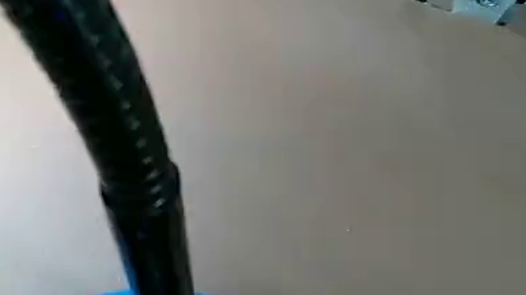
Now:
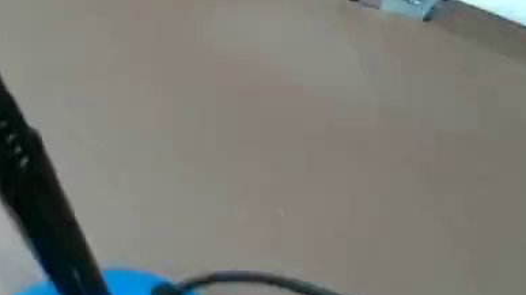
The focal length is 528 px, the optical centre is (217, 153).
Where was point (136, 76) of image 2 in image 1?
[187, 78]
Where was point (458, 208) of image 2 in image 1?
out of view
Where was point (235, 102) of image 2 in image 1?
[295, 109]
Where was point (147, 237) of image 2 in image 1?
[204, 254]
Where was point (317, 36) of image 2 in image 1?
[381, 38]
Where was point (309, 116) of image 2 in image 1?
[376, 126]
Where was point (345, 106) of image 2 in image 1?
[416, 117]
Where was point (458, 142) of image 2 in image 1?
out of view
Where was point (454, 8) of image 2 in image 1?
out of view
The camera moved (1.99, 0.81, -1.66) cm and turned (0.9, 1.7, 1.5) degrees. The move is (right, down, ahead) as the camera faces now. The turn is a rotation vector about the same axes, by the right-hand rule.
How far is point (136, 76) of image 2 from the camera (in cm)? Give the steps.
Same point in image 1: (187, 78)
Lens distortion: small
Corrected for the turn = (187, 78) rotated by (-0.9, -1.7, -1.5) degrees = (169, 87)
Parallax in x = 169 − 136 = 33 px
Pixels from centre = 169 − 217 = -48 px
Depth = (focal length × move right − pixels from centre × move ahead) ÷ parallax = (528 × 1.99 − (-48) × (-1.66)) ÷ 33 = (1050.72 − 79.68) ÷ 33 = 971.04 ÷ 33 = 29.4 cm
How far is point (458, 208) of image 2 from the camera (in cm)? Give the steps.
Same point in image 1: out of view, so can't triangulate
Estimated depth ≈ 21.9 cm
